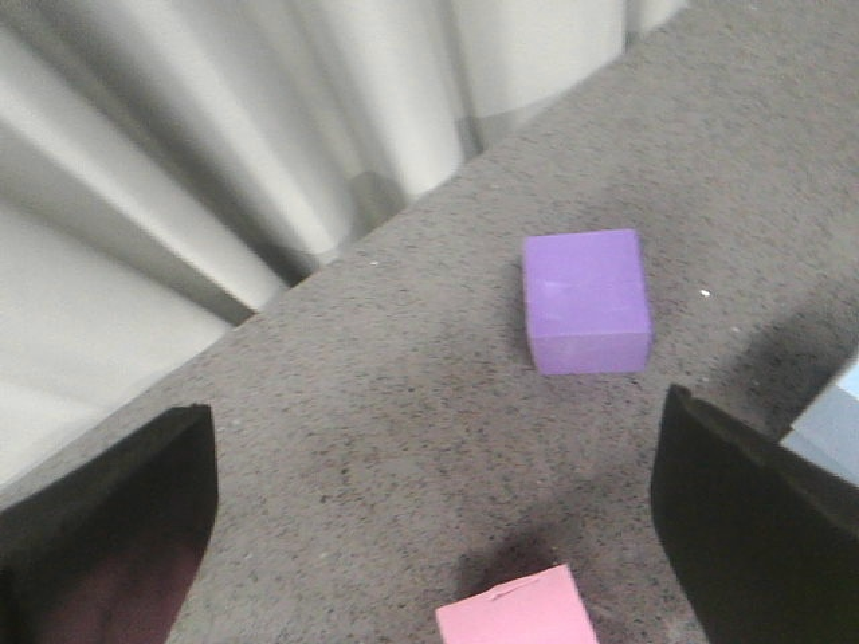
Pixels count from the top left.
Where along the depth axis is the pink cube @ <517, 612>, counting from the camera? Give it in centimeters. No need to be exact.
28
Where along the depth axis is the purple cube @ <587, 299>, counting from the camera? Give it in centimeters. No need to be exact.
33
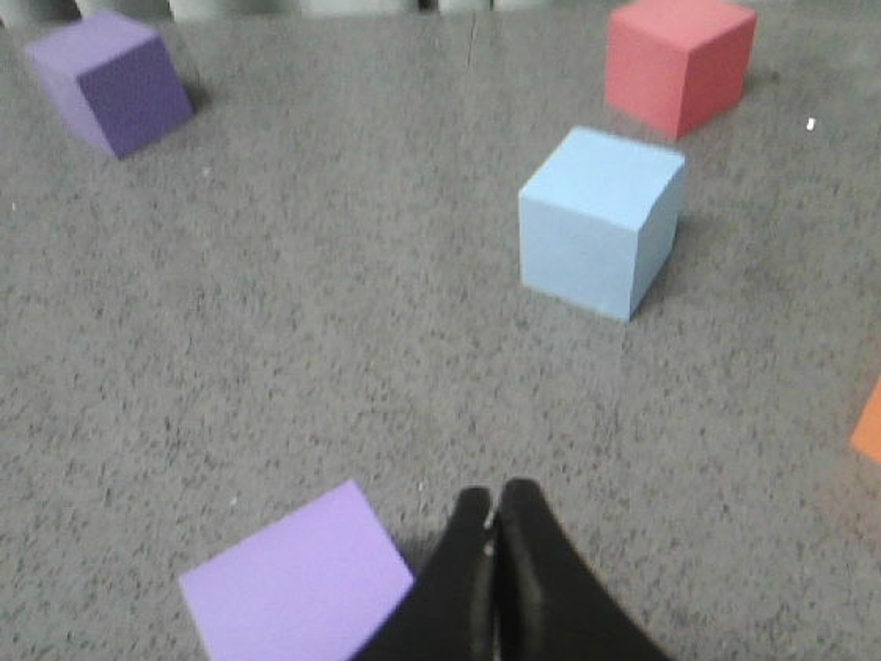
Where along the depth axis is the dark purple cube @ <112, 82>, counting from the camera? Give it in centimeters. No need to be exact.
47
Where along the depth axis is the light purple cube @ <297, 592>, counting from the camera? Give it in centimeters. No need to be exact.
24
